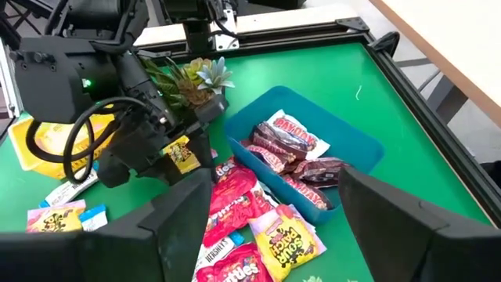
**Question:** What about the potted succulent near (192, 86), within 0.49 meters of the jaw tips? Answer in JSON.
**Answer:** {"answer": true}

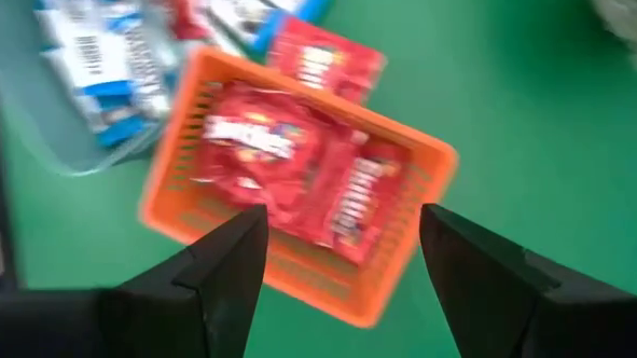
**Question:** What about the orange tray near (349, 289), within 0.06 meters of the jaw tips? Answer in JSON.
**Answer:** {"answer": false}

